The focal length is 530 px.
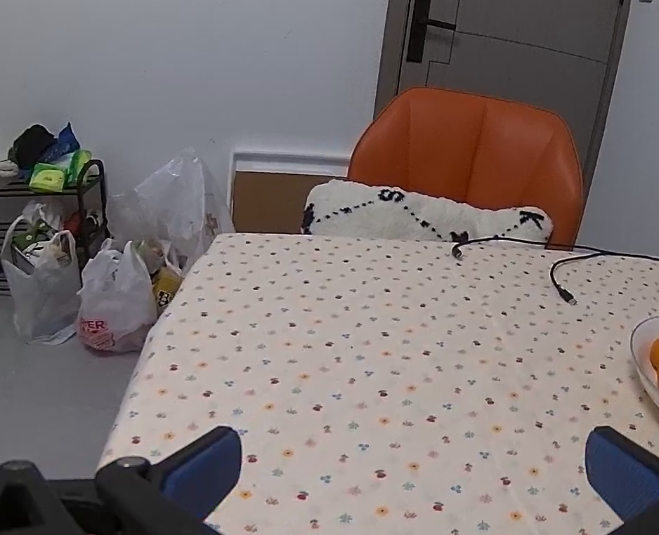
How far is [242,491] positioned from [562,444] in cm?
24.5

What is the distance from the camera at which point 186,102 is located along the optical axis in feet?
5.86

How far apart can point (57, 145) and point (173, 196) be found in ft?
1.79

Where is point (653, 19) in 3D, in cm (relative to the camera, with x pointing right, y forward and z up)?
(107.8, 142.0, 90.6)

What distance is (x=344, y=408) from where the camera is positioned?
40.0 centimetres

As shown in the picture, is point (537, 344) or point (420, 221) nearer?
point (537, 344)

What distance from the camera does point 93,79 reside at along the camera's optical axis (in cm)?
172.8

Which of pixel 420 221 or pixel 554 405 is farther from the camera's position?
pixel 420 221

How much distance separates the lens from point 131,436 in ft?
1.17

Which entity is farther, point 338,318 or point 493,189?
point 493,189

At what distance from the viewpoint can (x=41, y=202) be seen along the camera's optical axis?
5.630 ft

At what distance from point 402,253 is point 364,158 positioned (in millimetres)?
436

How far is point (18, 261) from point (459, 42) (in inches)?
67.47

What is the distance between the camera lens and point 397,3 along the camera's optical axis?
64.15 inches

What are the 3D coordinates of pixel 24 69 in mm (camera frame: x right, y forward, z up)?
(-1219, 1685, 776)

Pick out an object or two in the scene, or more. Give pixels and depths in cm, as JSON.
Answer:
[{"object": "orange chair", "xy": [471, 154], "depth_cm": 106.5}]

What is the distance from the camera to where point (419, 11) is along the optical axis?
5.385 feet

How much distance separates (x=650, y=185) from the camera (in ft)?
4.88
